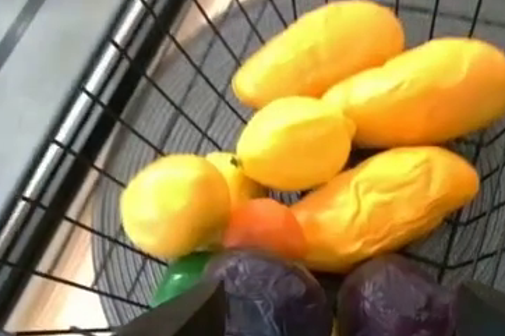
To get to the aubergine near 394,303, what vertical direction in the photo does the lemon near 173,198 need to move in?
Answer:
Down
i need to know: does the basket near 152,106 go farther from the camera or closer to the camera when it's moved to the lemon?
Answer:
Closer
Compared with the basket near 152,106, is the lemon down or up in the picture?
Answer:
Down
